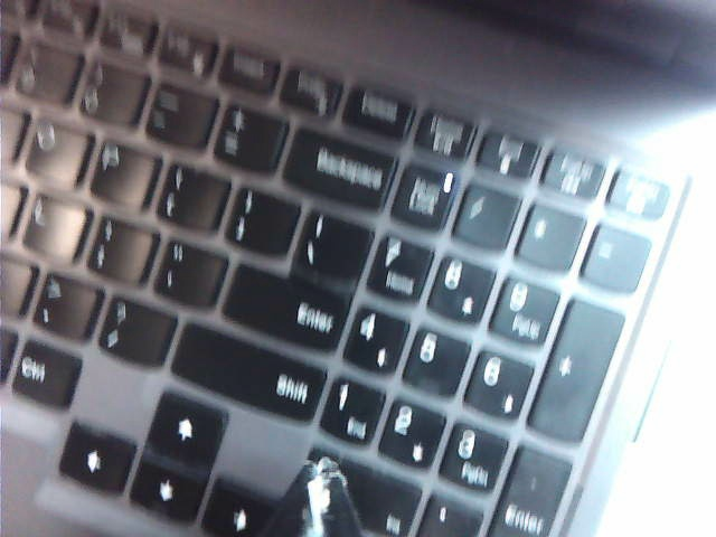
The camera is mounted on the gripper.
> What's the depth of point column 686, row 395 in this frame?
Around 0.122 m
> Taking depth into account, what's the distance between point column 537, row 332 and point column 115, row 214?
Around 0.112 m
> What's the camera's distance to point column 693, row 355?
Around 0.121 m
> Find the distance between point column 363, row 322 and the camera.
Around 0.128 m
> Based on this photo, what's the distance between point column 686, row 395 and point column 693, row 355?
Around 0.010 m
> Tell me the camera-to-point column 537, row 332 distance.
Around 0.124 m
